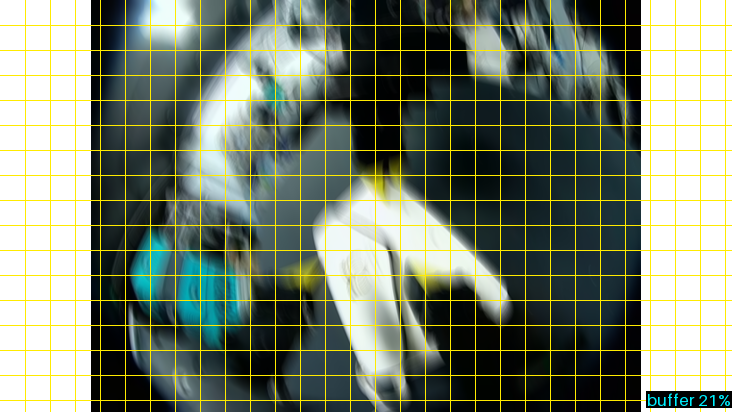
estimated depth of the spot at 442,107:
0.24 m
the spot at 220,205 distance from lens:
2.76 m
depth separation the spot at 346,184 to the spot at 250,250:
2.60 m
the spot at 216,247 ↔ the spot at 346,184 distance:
3.23 m
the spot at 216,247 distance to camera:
2.25 m
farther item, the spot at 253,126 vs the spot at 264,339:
The spot at 253,126
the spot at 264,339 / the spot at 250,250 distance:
3.70 m
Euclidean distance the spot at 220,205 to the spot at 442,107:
3.92 m
